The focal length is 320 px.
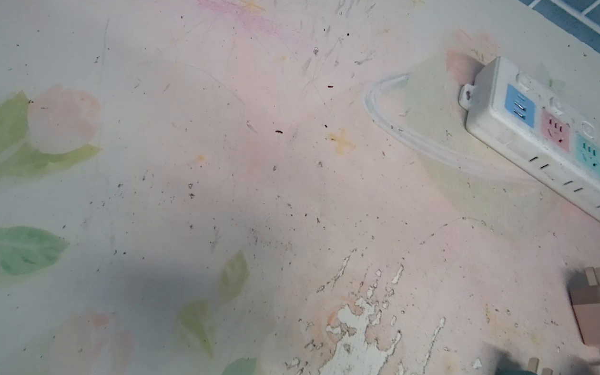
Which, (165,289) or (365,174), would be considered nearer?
(165,289)

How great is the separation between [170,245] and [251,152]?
3.25 inches

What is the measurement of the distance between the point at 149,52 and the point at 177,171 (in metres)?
0.091

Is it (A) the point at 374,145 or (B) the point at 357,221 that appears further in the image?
(A) the point at 374,145

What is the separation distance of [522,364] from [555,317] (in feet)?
0.194

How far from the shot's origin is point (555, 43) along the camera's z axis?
45.5 cm

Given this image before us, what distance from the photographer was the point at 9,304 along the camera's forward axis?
0.487 ft

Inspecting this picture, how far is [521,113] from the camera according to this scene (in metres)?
0.309

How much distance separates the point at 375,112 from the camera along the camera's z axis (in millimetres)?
288

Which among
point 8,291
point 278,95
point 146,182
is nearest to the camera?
point 8,291

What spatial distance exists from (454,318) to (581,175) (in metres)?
0.187

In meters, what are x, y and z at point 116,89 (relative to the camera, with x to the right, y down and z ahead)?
(-0.124, -0.061, 0.214)

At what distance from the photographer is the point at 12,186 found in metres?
0.170

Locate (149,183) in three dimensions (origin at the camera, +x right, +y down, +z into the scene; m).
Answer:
(-0.095, -0.001, 0.196)

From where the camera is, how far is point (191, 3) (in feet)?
0.871

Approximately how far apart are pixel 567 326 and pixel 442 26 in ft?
0.981

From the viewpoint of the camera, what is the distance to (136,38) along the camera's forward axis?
9.24 inches

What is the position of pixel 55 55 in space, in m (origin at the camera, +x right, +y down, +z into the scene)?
(-0.161, -0.081, 0.209)

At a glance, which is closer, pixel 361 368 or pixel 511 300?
pixel 361 368

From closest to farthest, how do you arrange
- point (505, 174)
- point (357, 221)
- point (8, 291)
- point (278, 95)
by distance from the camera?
point (8, 291) < point (357, 221) < point (278, 95) < point (505, 174)

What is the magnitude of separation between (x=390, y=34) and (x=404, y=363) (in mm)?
282

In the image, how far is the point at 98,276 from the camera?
0.167m

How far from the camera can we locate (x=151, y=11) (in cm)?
24.9
